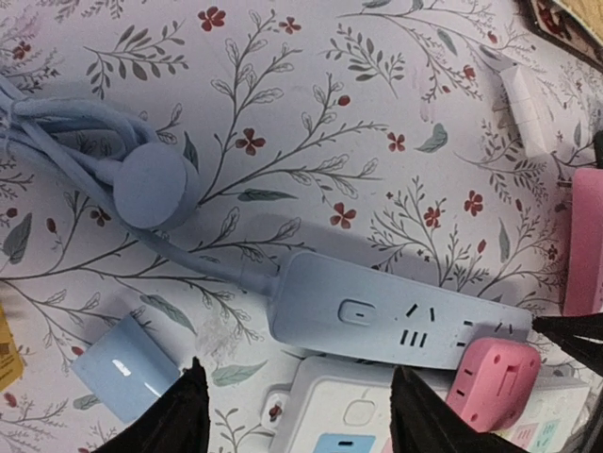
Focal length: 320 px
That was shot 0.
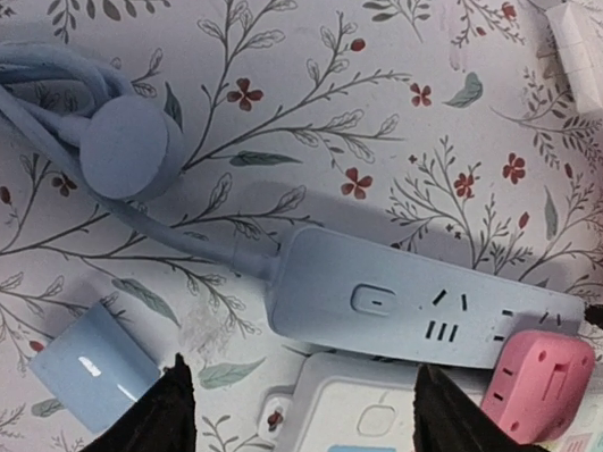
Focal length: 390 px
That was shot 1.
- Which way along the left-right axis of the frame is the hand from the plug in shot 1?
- left
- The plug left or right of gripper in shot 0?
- right
